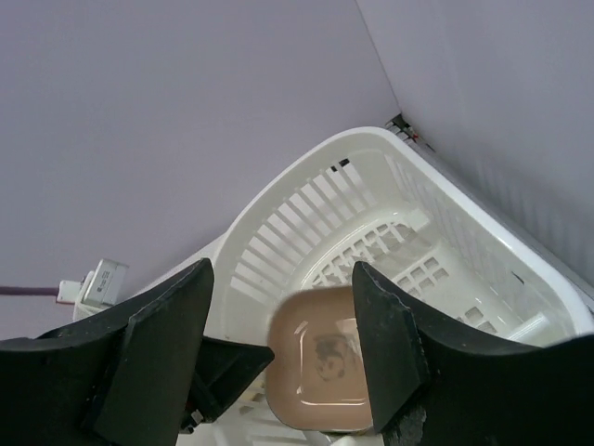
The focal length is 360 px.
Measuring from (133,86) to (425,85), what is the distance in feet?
1.449

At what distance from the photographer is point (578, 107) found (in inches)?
10.79

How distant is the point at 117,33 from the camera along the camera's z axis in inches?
20.10

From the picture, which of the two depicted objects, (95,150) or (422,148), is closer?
(95,150)

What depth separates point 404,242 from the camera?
49.7 centimetres

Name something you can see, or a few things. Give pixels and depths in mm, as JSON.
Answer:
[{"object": "bin", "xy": [306, 186], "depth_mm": 528}, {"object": "tan plate", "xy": [320, 363], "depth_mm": 401}]

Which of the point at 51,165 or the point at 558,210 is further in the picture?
the point at 51,165

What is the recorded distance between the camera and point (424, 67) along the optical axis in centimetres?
48.4

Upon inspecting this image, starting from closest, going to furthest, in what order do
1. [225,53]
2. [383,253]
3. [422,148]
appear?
[383,253] → [225,53] → [422,148]

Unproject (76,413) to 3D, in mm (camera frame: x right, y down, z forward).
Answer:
(-38, 32, 62)

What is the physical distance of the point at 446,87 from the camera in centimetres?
45.9

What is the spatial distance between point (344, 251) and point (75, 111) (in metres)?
0.473

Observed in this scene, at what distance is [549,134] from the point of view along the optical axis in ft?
1.066

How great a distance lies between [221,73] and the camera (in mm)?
585

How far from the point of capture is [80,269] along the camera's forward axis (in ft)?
2.460

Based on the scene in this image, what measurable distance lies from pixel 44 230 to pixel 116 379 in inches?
29.30

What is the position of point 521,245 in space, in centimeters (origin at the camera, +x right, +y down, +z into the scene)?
(17.1, 1.3, 27.5)

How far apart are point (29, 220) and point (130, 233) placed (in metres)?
0.170
